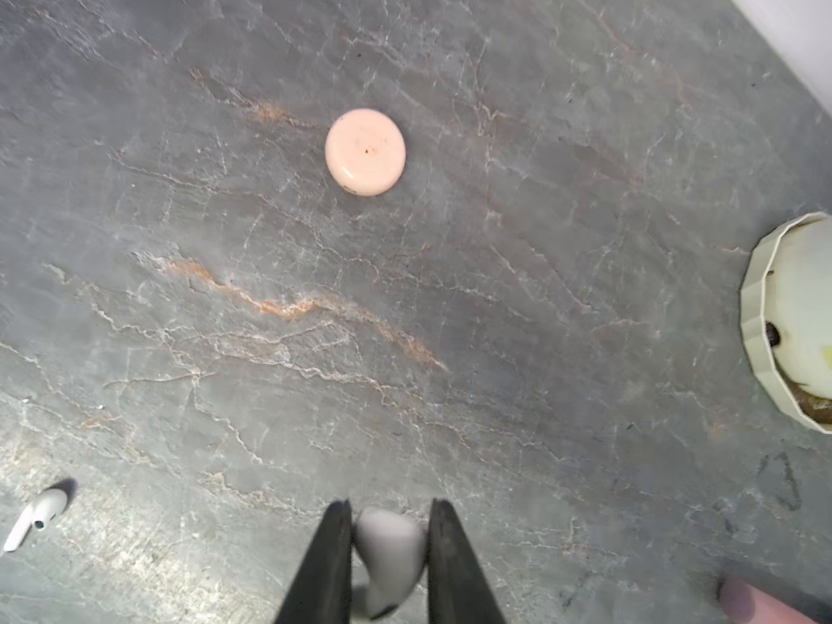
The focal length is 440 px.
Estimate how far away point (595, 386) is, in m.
0.310
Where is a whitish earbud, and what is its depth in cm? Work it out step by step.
Pixel: (388, 545)
Opposite edges: (388, 613), (391, 511)
Apparent size = sqrt((391 - 388)^2 + (613 - 511)^2) = 102 px
Actual size ≈ 2.3 cm
Depth = focal length * actual size / apparent size = 440 * 2.3 / 102 = 9.9 cm
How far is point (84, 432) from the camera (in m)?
0.227
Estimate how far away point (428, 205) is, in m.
0.293
